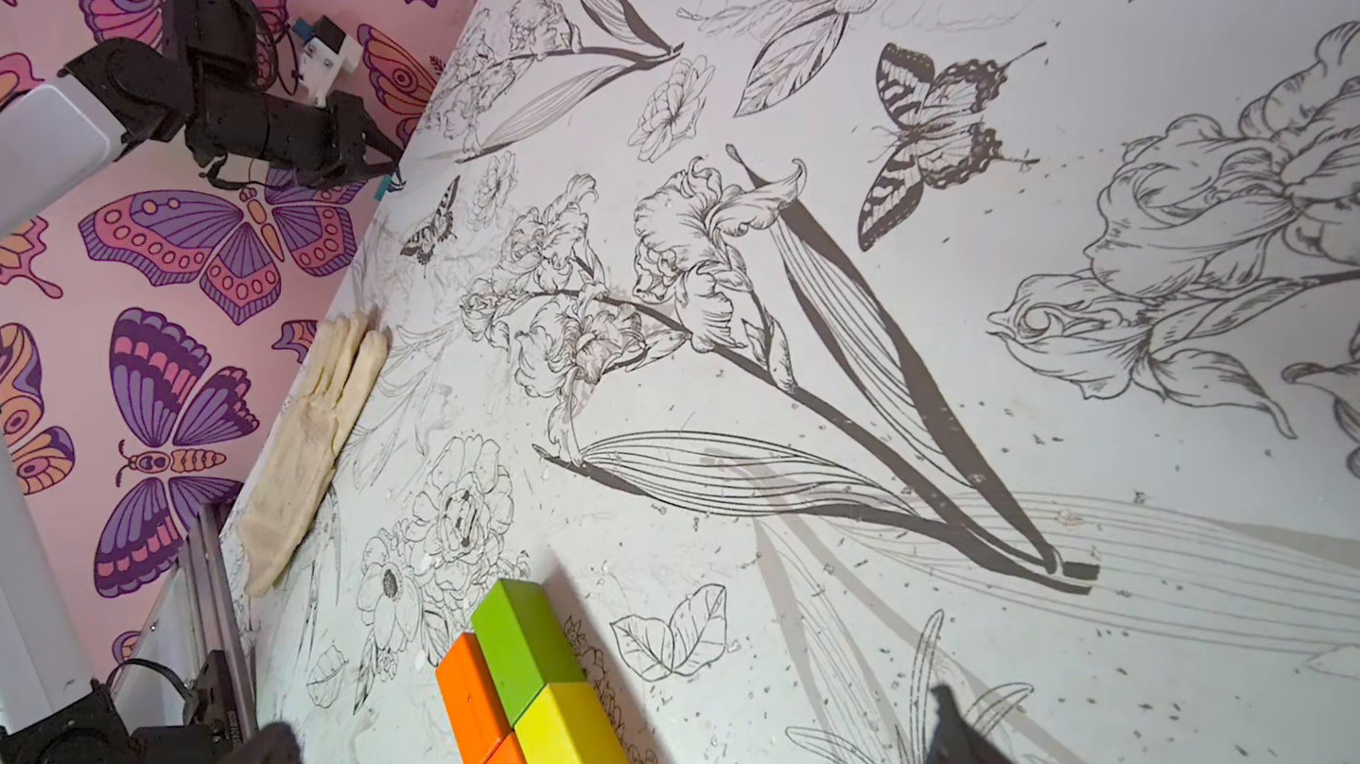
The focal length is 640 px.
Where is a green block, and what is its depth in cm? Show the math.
Pixel: (526, 650)
Edges: (493, 587), (542, 688)
Span in pixels = √((542 − 493)² + (688 − 587)²) = 112 px
True span ≈ 5.5 cm
Depth = focal length × true span / span in pixels = 640 × 5.5 / 112 = 31.4 cm
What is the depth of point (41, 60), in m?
0.54
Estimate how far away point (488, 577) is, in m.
0.39
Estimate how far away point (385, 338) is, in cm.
55.5
